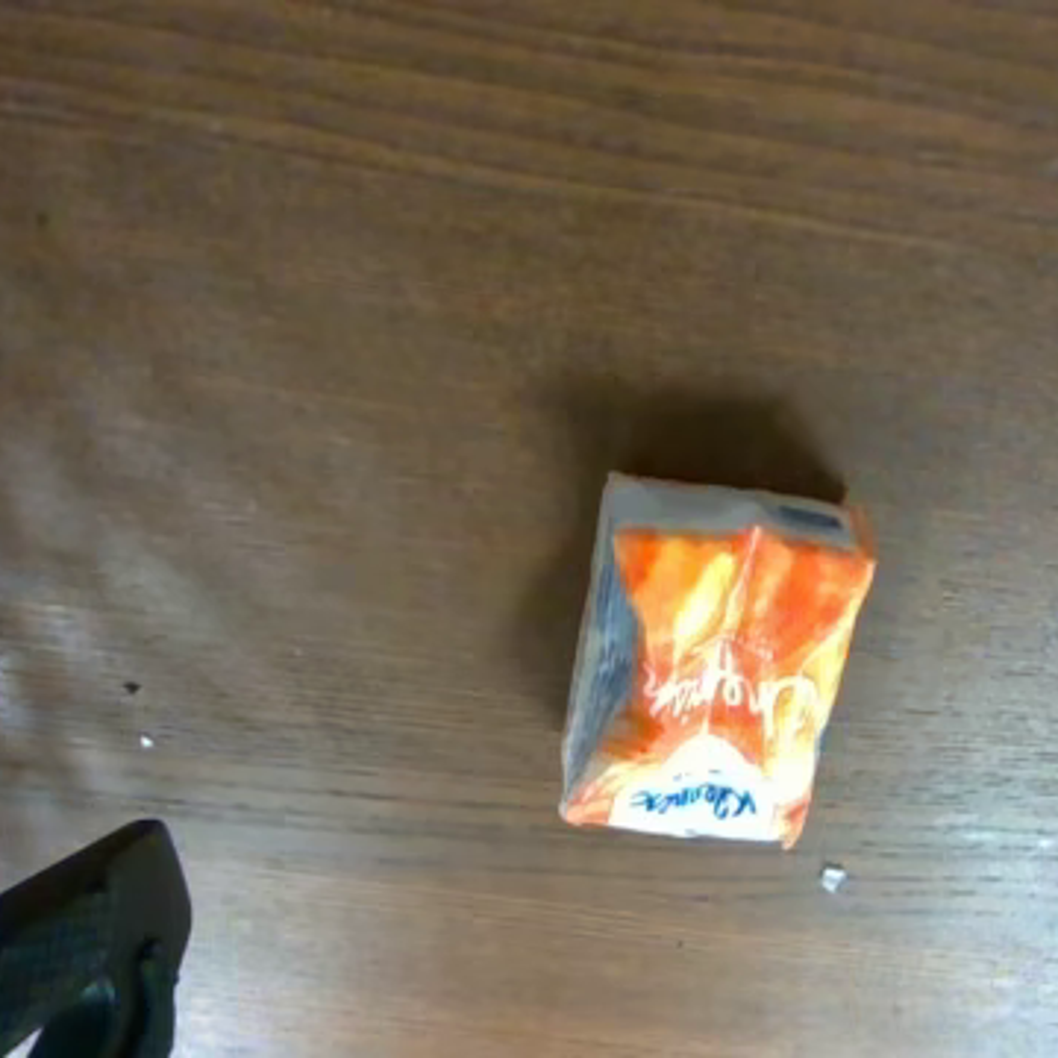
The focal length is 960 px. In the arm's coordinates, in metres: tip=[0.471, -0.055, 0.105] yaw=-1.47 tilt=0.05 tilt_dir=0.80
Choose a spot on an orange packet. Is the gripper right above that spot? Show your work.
Orange packet: pixel (730, 586)
Where the gripper would land: (676, 527)
Offset right in the image: about 0.010 m
Offset up in the image: about -0.011 m
Image right, in the arm's axes = (cos(yaw), sin(yaw)) = (cos(-1.47), sin(-1.47)) = (0.101, -0.995)
Image up, in the arm's axes = (-sin(yaw), cos(yaw)) = (0.995, 0.101)
Move = offset right * image right + offset up * image up = 0.010 * (0.101, -0.995) + (-0.011) * (0.995, 0.101) = (-0.010, -0.011) m
New position = tip + move = (0.471, -0.055) + (-0.010, -0.011) = (0.461, -0.066) m
Distance to move = sqrt((-0.010)^2 + (-0.011)^2) = 0.015 m
Lined up (within 0.02 m)? 0.015 < 0.02, so yes
